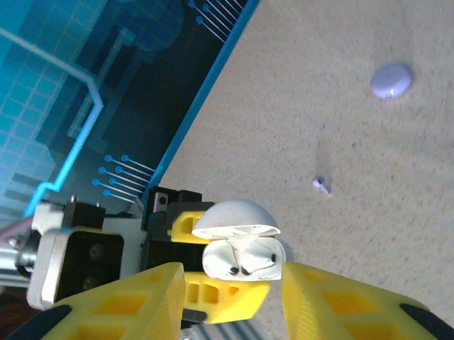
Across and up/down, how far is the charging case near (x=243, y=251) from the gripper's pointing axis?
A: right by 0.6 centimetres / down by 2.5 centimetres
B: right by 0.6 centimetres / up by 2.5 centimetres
A
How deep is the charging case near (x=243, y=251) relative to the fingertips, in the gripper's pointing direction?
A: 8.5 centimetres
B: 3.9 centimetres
B
